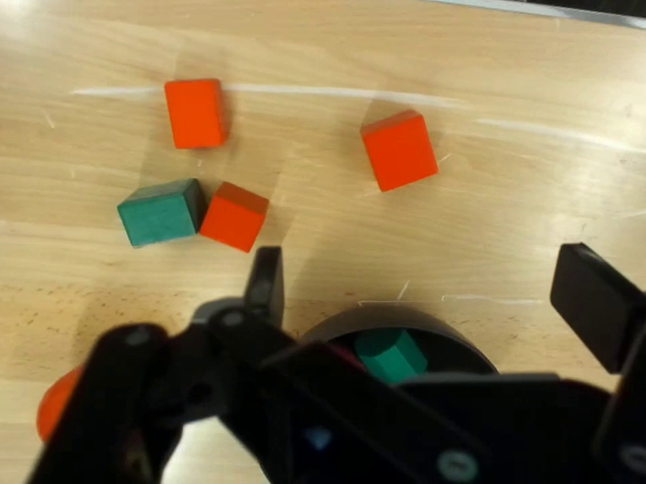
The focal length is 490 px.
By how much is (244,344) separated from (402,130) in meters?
0.21

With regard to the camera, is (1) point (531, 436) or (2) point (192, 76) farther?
(2) point (192, 76)

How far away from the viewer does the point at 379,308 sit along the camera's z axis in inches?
13.85

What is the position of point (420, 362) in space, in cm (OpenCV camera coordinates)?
(6.7, 8.3, 33.5)

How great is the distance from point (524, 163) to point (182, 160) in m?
0.22

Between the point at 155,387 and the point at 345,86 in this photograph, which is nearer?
the point at 155,387

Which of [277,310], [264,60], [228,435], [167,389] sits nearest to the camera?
[167,389]

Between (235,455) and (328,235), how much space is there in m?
0.20

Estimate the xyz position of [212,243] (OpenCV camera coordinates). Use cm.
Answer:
(-7.6, 0.1, 34.4)

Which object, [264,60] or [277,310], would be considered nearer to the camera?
[277,310]

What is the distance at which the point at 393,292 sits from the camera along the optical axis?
35.2 cm

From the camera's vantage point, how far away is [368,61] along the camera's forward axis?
0.989ft

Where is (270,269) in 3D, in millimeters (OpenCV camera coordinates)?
(-15, 8, 139)

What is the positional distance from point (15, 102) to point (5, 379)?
21.0 cm

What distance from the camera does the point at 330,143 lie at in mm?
318

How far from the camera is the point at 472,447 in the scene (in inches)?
2.69

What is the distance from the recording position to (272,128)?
0.32 meters

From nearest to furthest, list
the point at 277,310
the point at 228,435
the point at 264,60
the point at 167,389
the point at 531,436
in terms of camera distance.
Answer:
the point at 531,436 → the point at 167,389 → the point at 277,310 → the point at 264,60 → the point at 228,435

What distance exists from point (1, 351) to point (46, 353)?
0.03 m

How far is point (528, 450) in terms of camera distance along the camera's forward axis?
77 millimetres

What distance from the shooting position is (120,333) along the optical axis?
0.10 meters

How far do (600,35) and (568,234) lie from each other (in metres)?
0.13

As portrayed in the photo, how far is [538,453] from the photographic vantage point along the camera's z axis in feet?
0.25
